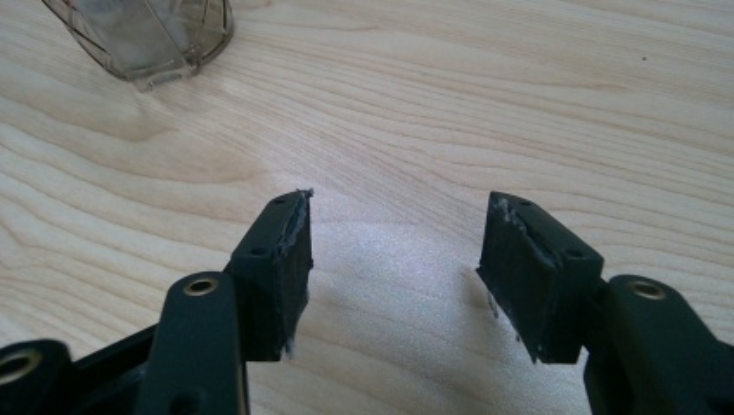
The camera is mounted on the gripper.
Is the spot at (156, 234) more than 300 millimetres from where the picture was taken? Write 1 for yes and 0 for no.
0

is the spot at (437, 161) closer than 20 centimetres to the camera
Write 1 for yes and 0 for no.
1

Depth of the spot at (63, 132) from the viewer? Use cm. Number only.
16.2

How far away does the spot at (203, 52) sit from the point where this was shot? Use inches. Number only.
6.9

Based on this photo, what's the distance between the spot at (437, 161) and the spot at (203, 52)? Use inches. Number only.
4.8

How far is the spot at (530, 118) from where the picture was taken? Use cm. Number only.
14.9

